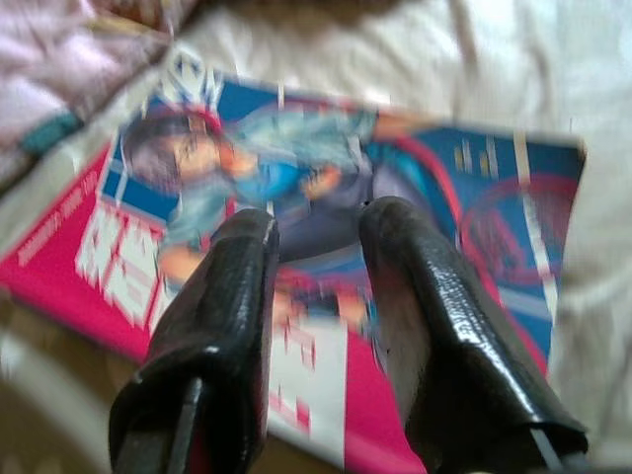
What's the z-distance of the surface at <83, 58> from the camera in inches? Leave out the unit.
8.7
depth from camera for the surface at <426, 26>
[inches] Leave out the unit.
10.1
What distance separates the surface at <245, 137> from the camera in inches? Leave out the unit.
7.6
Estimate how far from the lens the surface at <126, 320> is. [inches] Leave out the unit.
5.8
